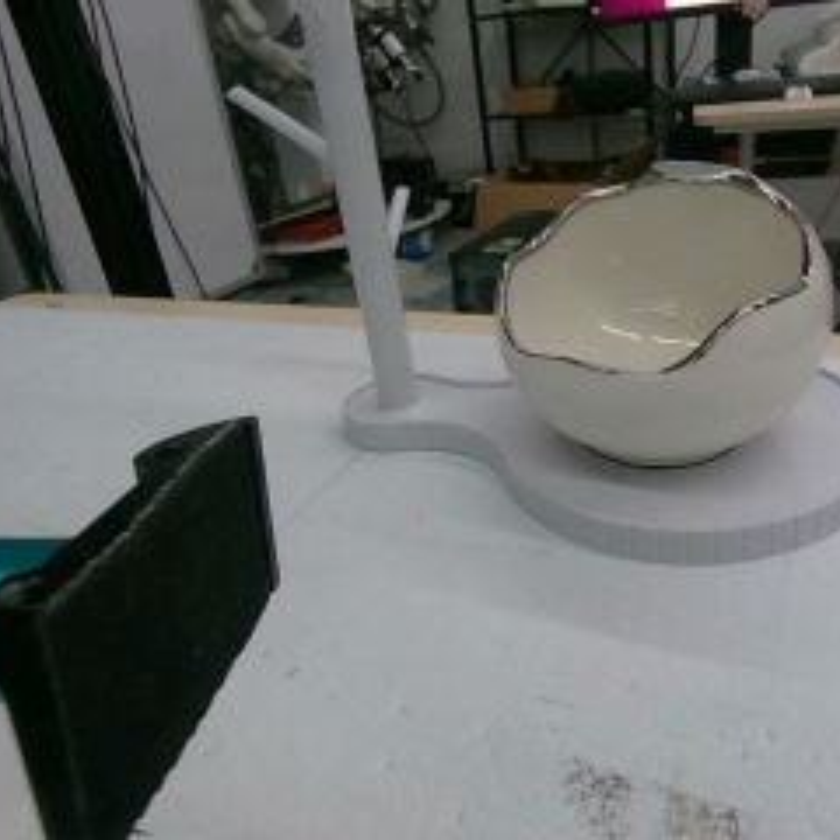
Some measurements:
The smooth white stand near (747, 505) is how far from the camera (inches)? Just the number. 11.2
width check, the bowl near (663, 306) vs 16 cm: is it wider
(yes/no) no
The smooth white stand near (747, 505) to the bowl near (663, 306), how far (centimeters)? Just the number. 10.2
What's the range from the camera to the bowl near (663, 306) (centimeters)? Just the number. 34.0
